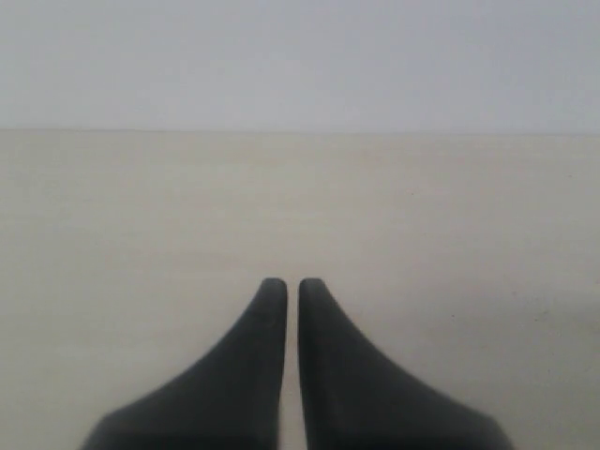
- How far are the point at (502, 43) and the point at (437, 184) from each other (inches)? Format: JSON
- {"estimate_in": 8.5}
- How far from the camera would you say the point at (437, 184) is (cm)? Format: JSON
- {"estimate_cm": 55.7}
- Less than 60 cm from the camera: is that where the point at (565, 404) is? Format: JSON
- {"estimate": true}
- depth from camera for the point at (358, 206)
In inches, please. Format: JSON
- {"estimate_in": 20.2}
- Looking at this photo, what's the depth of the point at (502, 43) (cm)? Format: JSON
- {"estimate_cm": 60.9}
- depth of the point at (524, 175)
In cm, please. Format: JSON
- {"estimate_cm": 57.6}
